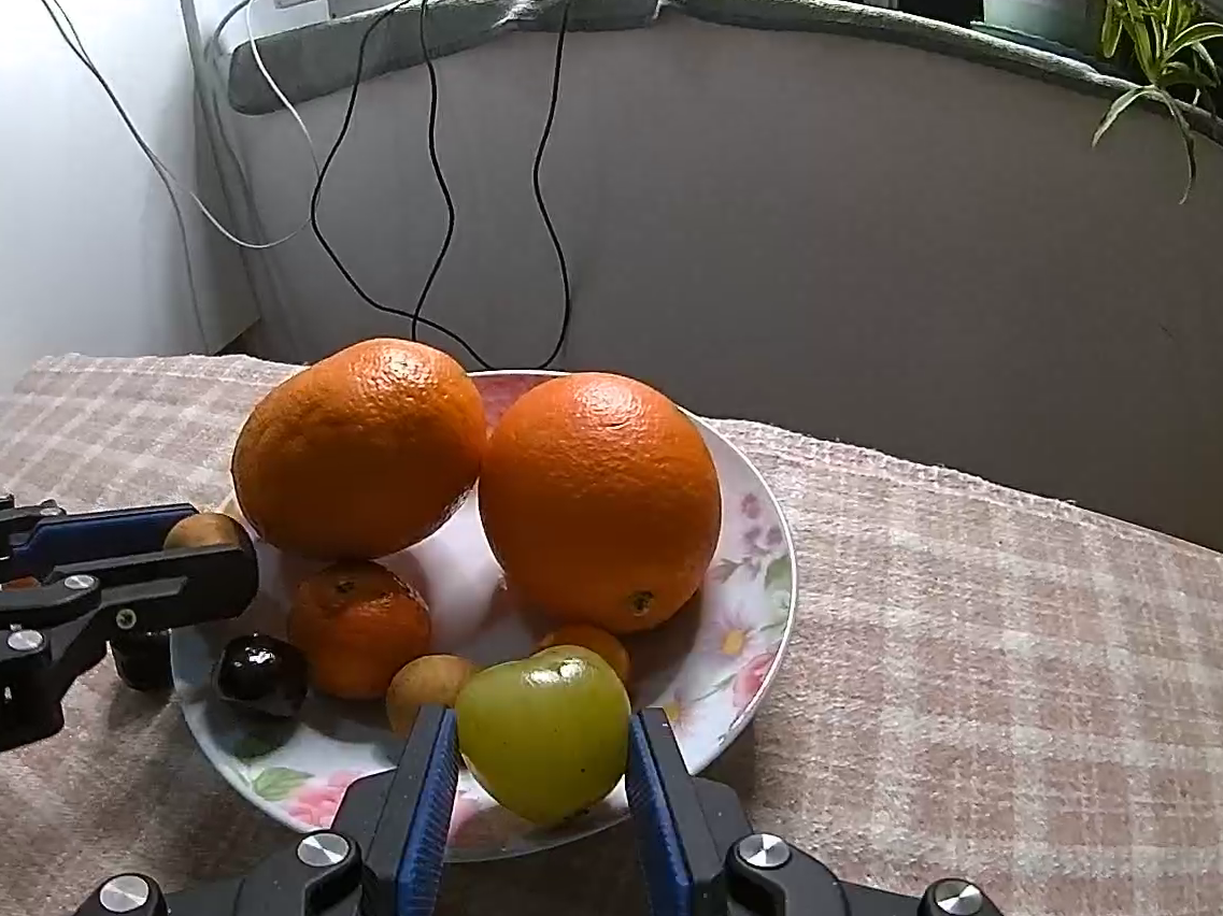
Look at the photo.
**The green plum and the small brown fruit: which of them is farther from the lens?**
the small brown fruit

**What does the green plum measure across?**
0.031 m

